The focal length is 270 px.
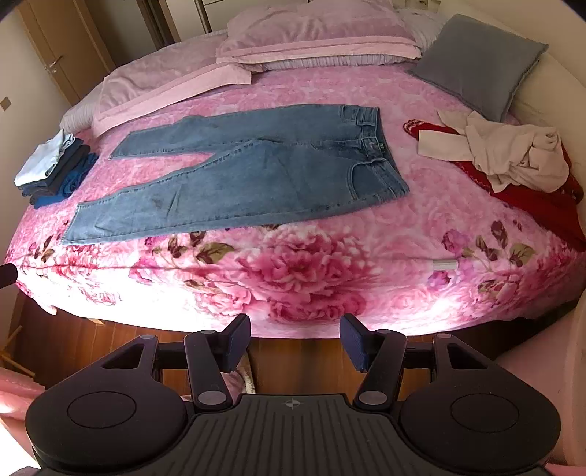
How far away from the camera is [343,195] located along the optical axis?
532 mm

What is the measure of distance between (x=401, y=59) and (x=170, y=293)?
3.673 feet

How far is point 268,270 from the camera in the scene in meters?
0.49

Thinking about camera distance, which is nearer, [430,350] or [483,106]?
[430,350]

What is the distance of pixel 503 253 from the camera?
415 millimetres

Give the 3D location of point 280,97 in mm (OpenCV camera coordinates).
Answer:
(-44, -532, 800)

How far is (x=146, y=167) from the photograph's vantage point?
724 millimetres

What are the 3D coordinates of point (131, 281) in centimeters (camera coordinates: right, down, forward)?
(-37.8, 5.7, 55.6)

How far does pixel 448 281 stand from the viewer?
0.47m

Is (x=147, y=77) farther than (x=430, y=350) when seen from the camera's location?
Yes

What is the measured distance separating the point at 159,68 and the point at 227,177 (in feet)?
2.46

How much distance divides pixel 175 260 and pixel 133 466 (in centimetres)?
53.8

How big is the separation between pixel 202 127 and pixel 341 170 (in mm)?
499

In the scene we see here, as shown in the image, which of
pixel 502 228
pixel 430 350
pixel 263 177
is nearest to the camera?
pixel 430 350

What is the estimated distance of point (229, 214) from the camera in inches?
21.75

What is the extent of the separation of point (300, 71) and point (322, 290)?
33.80 inches

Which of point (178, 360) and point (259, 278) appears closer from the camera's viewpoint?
point (178, 360)

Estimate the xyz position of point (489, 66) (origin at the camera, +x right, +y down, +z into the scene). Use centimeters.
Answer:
(61.8, -60.0, 53.2)

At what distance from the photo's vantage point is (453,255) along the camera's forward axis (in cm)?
43.9

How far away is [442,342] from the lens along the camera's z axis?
0.265 ft

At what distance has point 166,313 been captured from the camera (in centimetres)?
67.7

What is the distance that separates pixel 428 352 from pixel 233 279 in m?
0.46

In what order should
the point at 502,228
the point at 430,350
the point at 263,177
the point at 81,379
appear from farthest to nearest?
the point at 263,177 → the point at 502,228 → the point at 430,350 → the point at 81,379
